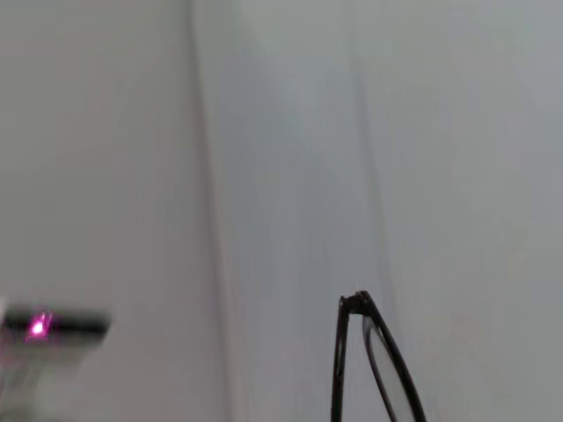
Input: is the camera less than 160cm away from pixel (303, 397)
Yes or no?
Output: yes
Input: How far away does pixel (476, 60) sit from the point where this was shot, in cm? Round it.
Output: I'd estimate 43cm.
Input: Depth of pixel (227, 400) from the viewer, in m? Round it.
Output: Roughly 0.82m from the viewpoint.
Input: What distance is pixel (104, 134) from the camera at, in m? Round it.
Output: The camera is 0.75m from pixel (104, 134).
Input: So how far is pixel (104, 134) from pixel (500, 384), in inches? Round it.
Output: Around 23in, point to point.
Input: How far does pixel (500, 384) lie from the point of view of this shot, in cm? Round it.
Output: Estimated at 43cm.
